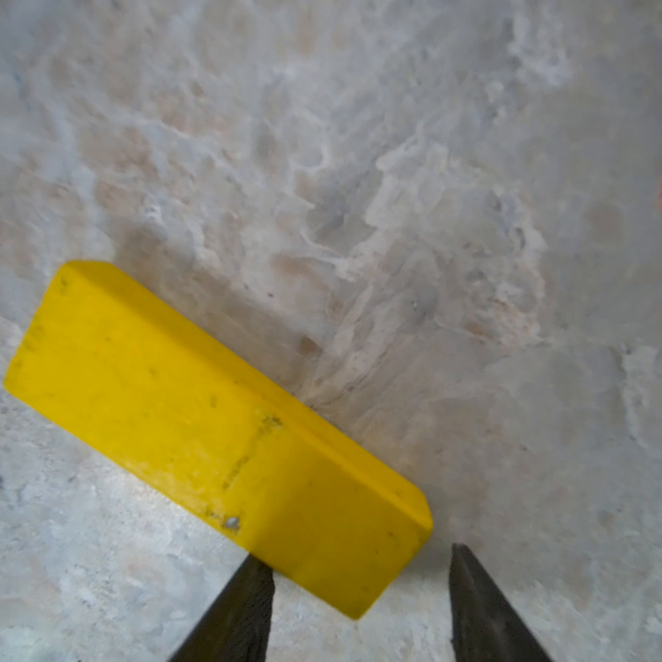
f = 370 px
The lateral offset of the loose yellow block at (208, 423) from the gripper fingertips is 30 mm left.
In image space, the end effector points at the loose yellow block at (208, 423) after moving up.
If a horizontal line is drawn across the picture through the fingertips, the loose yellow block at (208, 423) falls above it.
